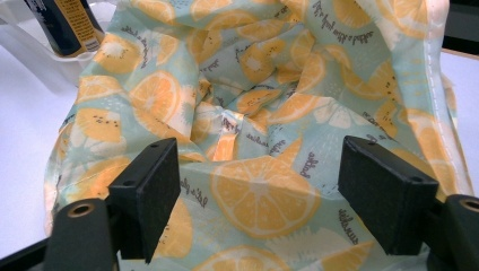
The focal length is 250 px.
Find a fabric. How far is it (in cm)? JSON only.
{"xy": [257, 78], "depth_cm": 24.8}
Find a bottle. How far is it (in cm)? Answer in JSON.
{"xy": [66, 18], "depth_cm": 24.3}
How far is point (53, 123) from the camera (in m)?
0.238
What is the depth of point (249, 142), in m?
0.173
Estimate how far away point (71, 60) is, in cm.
25.0
